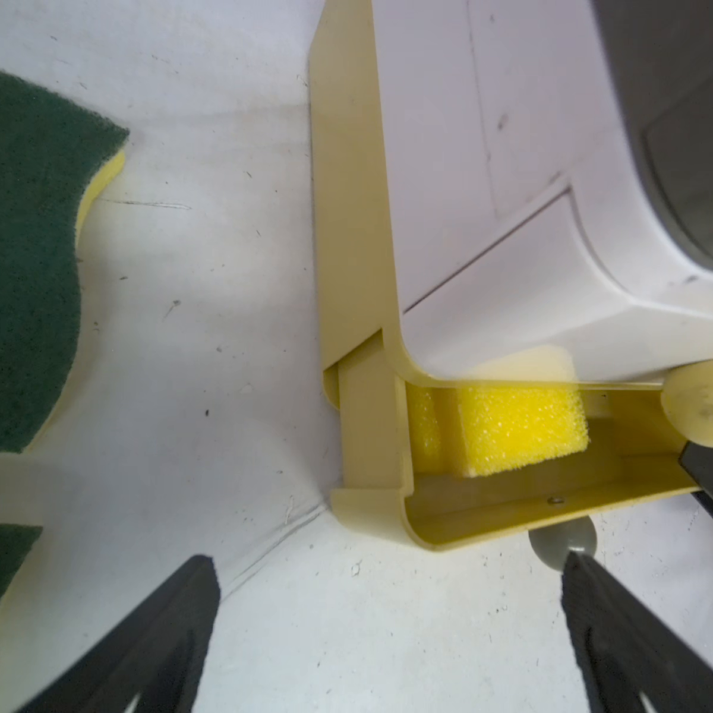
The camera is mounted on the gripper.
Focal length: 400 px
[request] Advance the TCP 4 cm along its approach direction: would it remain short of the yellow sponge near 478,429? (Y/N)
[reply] Y
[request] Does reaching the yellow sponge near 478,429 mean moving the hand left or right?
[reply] Right!
